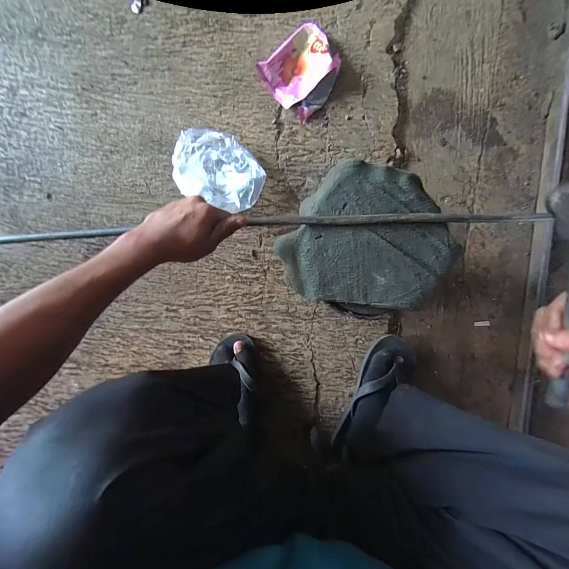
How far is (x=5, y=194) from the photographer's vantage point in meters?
0.61

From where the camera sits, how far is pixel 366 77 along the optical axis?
58.0 centimetres

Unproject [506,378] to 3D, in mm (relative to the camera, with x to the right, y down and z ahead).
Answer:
(464, 197, 574)

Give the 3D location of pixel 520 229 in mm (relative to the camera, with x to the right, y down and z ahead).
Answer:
(502, -116, 581)

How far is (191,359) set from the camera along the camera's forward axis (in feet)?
1.95

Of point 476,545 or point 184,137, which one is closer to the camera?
point 476,545

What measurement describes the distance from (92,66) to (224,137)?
13.88 inches

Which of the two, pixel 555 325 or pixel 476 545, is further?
pixel 555 325

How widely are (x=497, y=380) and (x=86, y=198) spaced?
963 millimetres

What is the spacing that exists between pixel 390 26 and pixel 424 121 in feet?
0.69

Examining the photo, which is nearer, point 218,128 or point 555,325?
point 555,325

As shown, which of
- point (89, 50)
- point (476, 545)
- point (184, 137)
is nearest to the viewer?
point (476, 545)

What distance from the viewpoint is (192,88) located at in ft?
1.95

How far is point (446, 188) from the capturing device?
22.94 inches

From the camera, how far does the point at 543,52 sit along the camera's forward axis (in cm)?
58.9

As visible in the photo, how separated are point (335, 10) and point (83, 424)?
2.705 ft

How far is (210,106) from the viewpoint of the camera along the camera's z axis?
595 mm

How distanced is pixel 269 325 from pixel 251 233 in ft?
0.66

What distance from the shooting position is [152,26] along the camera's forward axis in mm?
601

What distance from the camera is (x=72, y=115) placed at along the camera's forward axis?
24.07 inches

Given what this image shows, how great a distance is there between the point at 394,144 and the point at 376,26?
25.7cm

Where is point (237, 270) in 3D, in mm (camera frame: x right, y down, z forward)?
(-99, -29, 591)

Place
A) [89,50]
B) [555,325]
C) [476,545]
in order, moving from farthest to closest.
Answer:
[89,50]
[555,325]
[476,545]
